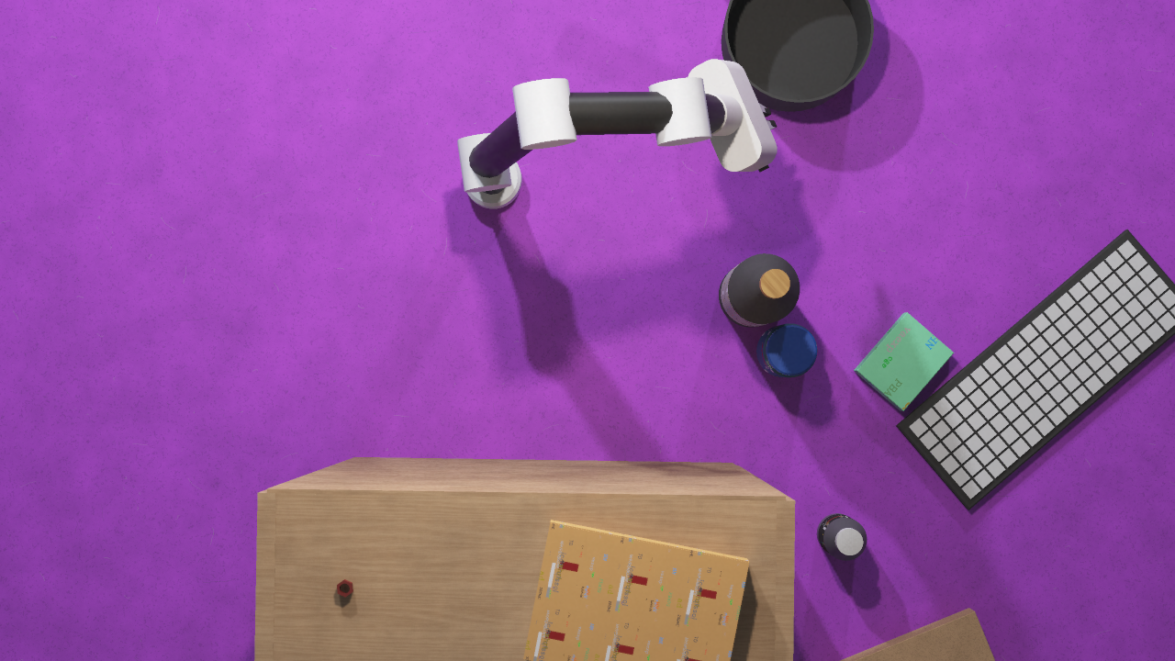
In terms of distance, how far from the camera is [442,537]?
5.347 feet

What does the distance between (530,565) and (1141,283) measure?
3.142 ft

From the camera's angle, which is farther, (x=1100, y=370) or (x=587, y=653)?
(x=1100, y=370)

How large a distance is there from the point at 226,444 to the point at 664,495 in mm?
787

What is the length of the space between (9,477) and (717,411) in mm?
841

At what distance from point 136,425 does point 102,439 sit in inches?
1.70

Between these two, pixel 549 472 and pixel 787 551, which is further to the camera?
pixel 549 472

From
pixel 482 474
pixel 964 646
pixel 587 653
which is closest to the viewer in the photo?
pixel 587 653

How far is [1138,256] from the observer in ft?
7.315

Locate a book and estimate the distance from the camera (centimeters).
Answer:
(632, 599), 160.2 centimeters

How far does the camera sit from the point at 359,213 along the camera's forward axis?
2249 mm

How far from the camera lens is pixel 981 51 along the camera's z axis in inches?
88.67

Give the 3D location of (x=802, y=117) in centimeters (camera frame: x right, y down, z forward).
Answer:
(25.6, -25.3, 225.1)

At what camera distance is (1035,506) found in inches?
88.20

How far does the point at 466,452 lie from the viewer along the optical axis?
224.2 cm

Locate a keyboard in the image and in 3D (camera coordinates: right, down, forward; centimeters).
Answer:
(1045, 370), at (53.8, 4.7, 222.7)

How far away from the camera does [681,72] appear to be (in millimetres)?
2252

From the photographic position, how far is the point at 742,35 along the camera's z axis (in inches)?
88.54

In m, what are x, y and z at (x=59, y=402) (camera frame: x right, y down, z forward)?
(-0.626, 0.085, 2.244)
